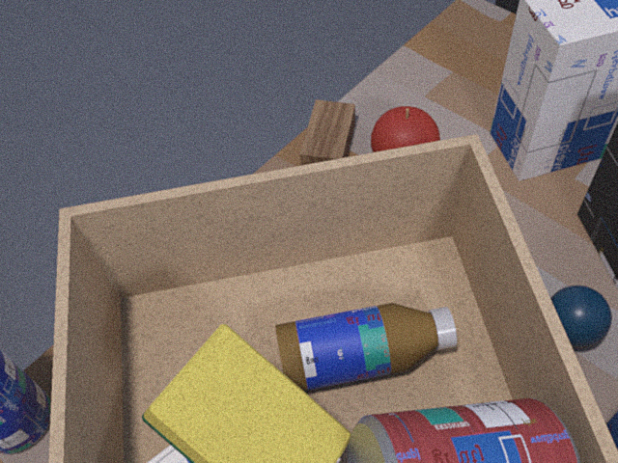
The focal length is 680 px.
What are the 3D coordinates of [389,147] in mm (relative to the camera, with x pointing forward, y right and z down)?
(584, 70, -73)

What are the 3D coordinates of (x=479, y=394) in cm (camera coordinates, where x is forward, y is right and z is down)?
(49.6, 12.5, 12.0)

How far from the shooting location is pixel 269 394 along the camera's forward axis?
0.384 m

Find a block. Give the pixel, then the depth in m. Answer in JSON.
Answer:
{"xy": [328, 132], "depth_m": 0.623}

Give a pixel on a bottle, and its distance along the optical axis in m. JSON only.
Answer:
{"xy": [361, 343], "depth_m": 0.473}

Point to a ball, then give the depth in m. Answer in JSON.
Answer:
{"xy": [582, 314], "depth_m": 0.482}

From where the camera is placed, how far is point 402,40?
1974mm

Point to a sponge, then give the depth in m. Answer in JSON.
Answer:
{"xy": [242, 410], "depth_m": 0.374}

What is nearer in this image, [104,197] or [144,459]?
[144,459]

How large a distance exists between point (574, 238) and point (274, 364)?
273 mm

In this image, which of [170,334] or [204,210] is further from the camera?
[170,334]

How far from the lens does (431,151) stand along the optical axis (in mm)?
480

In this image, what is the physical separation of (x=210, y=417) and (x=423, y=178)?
241 mm

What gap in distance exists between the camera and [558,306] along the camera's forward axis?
494 millimetres

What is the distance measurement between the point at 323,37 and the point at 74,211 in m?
1.650

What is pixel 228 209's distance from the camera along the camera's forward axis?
493 mm

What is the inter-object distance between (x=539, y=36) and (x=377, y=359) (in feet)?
0.883

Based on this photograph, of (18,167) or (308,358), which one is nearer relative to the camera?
(308,358)

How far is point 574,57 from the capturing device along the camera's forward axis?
1.630ft

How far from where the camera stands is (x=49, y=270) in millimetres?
1595

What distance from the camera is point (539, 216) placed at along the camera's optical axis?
1.924ft
